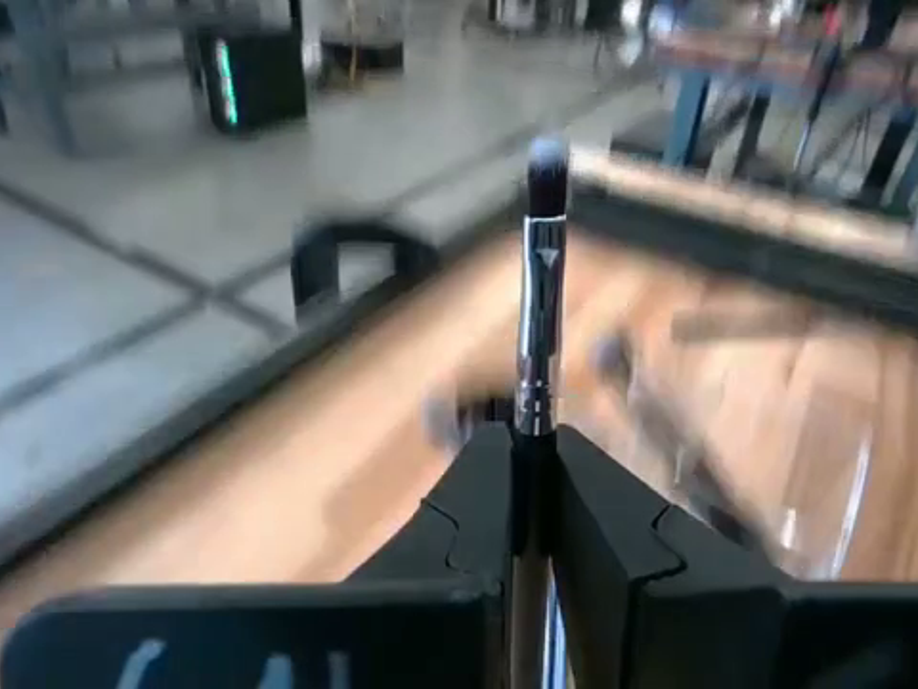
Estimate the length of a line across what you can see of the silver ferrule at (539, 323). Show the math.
Actual size ≈ 3.3 cm
Endpoints: (534, 435), (545, 219)
Apparent size = √((545 - 534)² + (435 - 219)²) = 216 px
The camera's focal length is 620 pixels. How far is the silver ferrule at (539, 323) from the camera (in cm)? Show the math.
Distance = focal length · actual size / apparent size = 620 · 3.3 / 216 = 9.5 cm
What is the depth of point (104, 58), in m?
3.32
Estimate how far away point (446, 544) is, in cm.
6.4
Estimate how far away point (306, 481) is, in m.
0.28
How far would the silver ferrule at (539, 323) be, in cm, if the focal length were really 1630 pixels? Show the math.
Distance = focal length · actual size / apparent size = 1630 · 3.3 / 216 = 24.9 cm
